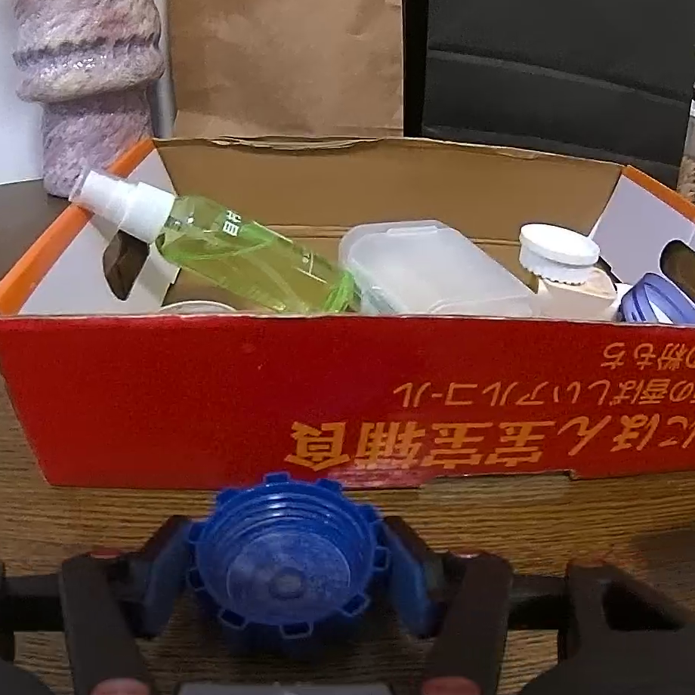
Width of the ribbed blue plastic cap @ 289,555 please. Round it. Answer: 5 centimeters
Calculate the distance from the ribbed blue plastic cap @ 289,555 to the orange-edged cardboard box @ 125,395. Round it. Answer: 7 centimeters
